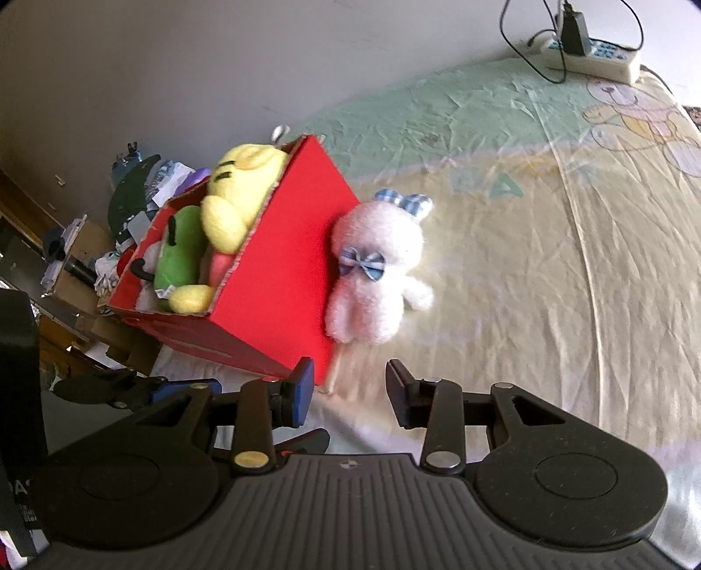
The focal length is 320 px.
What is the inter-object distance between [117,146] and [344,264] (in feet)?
3.671

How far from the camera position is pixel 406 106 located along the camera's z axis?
48.5 centimetres

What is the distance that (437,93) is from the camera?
1.523 feet

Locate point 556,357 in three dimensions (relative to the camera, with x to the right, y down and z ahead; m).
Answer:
(0.140, 0.047, 0.193)

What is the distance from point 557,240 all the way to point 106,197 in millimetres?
1638

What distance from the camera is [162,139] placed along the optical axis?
80.4 cm

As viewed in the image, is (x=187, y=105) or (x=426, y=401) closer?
(x=426, y=401)

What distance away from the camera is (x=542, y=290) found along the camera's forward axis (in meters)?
0.224

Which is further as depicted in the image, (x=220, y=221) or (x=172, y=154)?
(x=172, y=154)

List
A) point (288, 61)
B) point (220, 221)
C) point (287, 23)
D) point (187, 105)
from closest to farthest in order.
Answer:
point (220, 221), point (287, 23), point (288, 61), point (187, 105)

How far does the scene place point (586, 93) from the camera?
298 mm

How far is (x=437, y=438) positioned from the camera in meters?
0.064

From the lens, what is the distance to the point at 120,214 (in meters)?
0.705

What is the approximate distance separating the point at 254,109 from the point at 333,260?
594mm

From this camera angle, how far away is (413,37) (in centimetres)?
45.5

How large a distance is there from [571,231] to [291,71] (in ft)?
2.022

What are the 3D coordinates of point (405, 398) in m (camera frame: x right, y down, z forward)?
(0.016, 0.036, 0.103)

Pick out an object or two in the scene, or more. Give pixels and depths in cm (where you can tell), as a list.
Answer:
- pink-and-white plush rabbit (377, 272): 25.9 cm
- green plush (180, 252): 31.9 cm
- yellow plush (243, 193): 22.8 cm
- pale printed bedsheet (548, 285): 22.3 cm
- red cardboard box (281, 281): 24.4 cm
- white power strip (592, 55)
